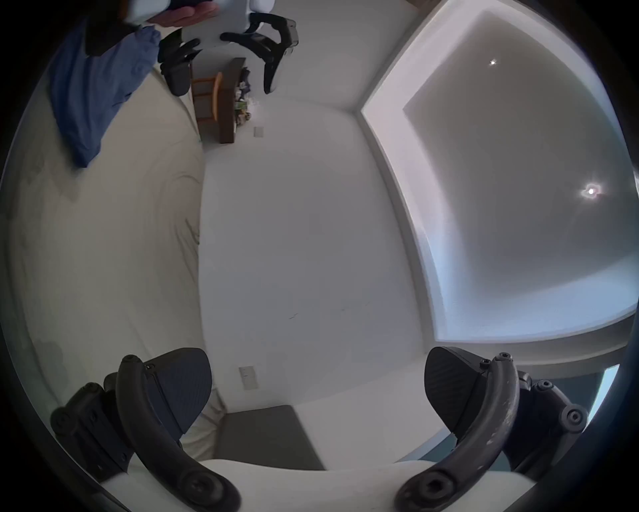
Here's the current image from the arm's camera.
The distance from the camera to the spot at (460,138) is one hundred twenty-eight centimetres.
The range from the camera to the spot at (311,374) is one hundred twenty-one centimetres.
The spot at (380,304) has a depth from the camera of one hundred fifty-four centimetres.
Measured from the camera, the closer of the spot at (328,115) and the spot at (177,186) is the spot at (177,186).
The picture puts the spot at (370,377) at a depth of one hundred thirty-four centimetres.
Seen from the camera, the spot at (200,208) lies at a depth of one hundred twenty-three centimetres.
